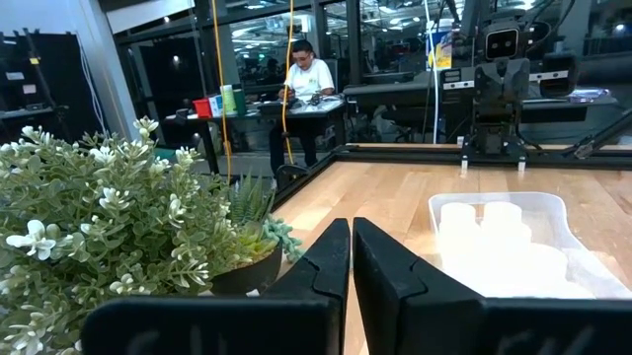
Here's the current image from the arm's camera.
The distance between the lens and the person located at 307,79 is 254.2 cm.
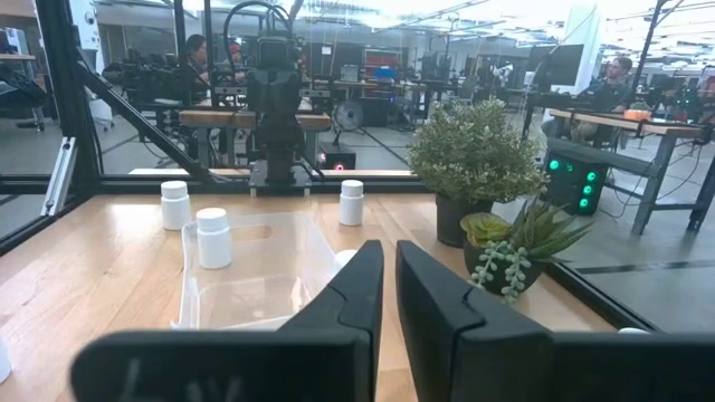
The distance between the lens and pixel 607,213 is 358.7 cm.
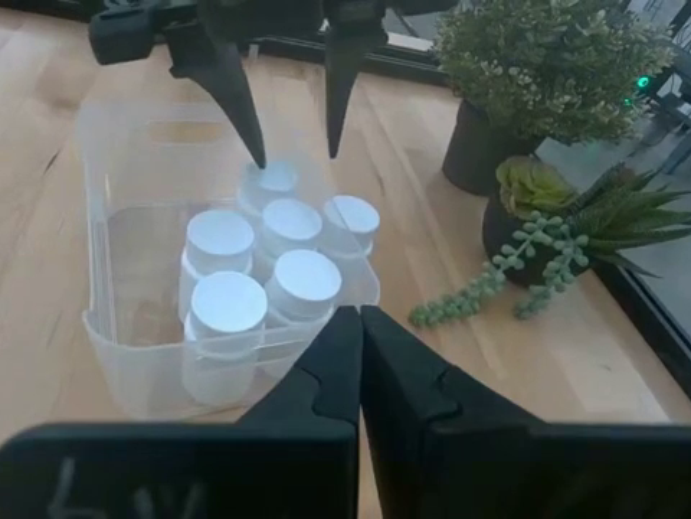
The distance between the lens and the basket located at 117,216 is 33.4 cm.
